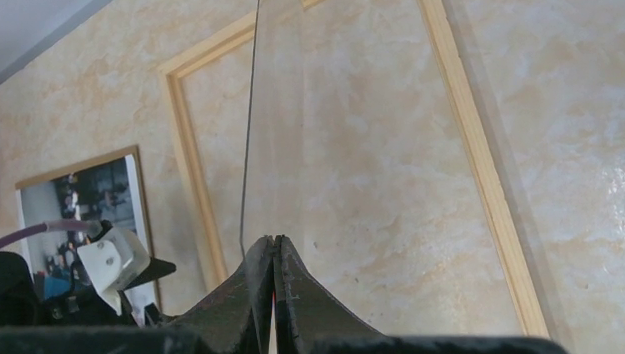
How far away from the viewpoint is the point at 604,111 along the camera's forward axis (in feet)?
1.15

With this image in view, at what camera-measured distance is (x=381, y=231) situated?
1.416 ft

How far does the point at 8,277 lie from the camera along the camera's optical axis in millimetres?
326

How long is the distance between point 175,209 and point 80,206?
7.47 inches

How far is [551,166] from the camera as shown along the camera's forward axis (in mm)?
368

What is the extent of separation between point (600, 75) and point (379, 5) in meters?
0.20

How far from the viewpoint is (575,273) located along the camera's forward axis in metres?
0.36

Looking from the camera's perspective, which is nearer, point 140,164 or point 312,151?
point 312,151

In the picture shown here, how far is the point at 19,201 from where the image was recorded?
0.70 m

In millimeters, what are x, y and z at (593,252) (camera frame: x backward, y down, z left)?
(-355, 60, -224)

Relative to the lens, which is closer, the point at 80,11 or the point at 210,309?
the point at 210,309

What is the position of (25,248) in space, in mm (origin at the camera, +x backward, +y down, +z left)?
(-697, 121, 487)

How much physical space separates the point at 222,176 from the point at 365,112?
190 mm

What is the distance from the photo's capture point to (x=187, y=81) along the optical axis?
0.54 meters

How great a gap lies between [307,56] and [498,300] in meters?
0.30

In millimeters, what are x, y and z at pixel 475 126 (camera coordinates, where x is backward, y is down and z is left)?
(-390, -44, -143)

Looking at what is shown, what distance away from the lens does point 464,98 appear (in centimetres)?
39.2

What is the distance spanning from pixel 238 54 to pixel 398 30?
0.616 ft

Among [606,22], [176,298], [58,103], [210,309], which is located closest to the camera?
[210,309]

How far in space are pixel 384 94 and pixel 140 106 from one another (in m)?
0.34

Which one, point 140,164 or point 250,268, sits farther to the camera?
point 140,164

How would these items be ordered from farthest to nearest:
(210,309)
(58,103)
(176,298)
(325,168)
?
(58,103), (176,298), (325,168), (210,309)

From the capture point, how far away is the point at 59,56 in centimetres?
65.3
